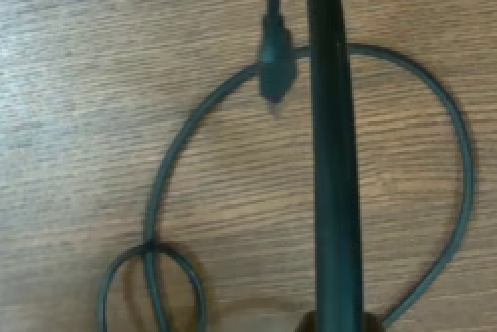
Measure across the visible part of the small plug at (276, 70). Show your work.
True size ≈ 3.6 cm
Edge pixels: (276, 15), (276, 102)
Apparent size = 102 - 15 = 87 px
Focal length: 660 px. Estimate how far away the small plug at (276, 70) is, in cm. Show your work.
Depth = focal length · true size / apparent size = 660 · 3.6 / 87 = 27.3 cm
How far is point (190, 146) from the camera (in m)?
0.28
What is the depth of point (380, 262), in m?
0.27
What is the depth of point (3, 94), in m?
0.28
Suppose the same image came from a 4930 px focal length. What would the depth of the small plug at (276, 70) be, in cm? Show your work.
Depth = focal length · true size / apparent size = 4930 · 3.6 / 87 = 204.0 cm
